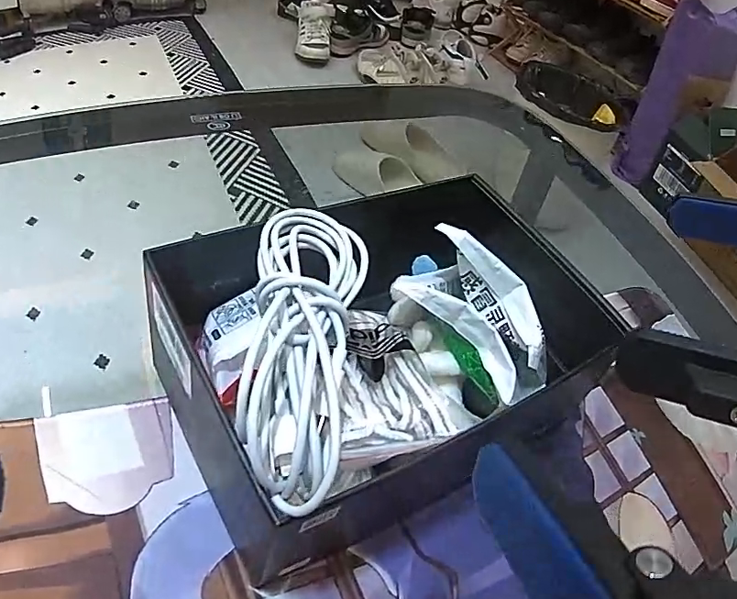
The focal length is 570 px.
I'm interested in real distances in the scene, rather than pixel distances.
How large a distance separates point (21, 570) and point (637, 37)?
1877mm

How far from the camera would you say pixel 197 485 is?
21.7 cm

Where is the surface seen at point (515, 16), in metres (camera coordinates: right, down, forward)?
(0.566, -0.969, 1.772)

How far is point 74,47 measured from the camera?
138.7 centimetres

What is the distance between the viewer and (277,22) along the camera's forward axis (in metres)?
1.737

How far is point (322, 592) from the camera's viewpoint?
200 mm

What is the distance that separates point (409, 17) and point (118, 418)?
183.1cm

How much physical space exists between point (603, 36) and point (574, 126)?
79.9 centimetres

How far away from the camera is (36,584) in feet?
0.550

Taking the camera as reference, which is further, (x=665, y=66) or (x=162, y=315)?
(x=665, y=66)

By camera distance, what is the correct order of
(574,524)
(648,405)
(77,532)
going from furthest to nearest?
(648,405)
(77,532)
(574,524)

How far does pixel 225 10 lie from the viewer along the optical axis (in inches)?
68.90

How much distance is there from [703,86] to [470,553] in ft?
4.910

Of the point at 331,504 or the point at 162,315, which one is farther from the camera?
the point at 162,315

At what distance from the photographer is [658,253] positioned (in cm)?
44.9

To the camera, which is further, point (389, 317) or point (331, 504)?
point (389, 317)

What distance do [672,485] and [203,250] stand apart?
274 mm

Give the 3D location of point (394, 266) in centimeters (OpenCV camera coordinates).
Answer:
(1.4, -1.7, 29.1)

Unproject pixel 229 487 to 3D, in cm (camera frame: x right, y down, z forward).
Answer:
(-4.5, 6.4, 17.9)

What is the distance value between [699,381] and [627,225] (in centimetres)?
40.4

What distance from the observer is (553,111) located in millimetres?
969

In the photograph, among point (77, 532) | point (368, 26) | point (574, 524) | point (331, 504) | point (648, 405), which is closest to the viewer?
point (574, 524)

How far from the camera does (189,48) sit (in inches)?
58.27
